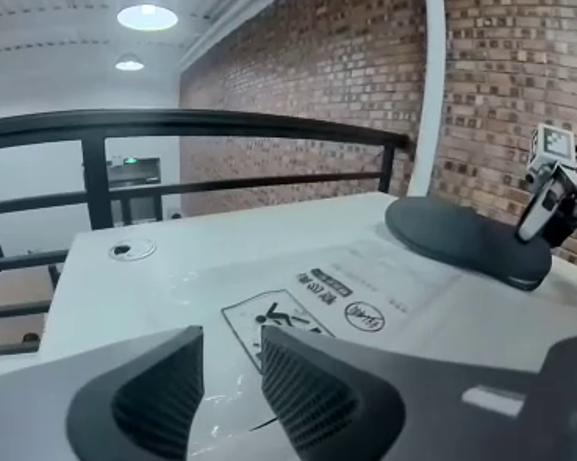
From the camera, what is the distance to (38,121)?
321 mm

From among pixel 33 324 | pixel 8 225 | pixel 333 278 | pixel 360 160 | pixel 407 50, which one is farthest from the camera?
pixel 8 225

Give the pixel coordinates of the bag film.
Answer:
(333, 297)

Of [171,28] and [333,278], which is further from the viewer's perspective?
[171,28]

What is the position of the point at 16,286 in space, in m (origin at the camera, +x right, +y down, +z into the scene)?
(-4.179, 1.041, 2.137)

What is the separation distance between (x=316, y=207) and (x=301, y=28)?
7.052ft

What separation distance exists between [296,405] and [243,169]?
312.2 centimetres

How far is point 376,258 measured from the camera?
34.3 cm

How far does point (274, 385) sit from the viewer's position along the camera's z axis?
9.2cm

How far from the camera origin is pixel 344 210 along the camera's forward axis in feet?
1.784

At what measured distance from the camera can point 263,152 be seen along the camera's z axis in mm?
2590

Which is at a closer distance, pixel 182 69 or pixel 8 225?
pixel 8 225

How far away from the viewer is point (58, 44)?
2.460 m

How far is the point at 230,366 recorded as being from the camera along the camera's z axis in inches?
6.13

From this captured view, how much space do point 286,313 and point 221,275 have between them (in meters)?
0.088

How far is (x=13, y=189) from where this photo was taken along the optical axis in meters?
2.594

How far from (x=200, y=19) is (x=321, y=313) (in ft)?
16.440

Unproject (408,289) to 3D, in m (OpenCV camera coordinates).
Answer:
(0.144, 0.071, 0.277)
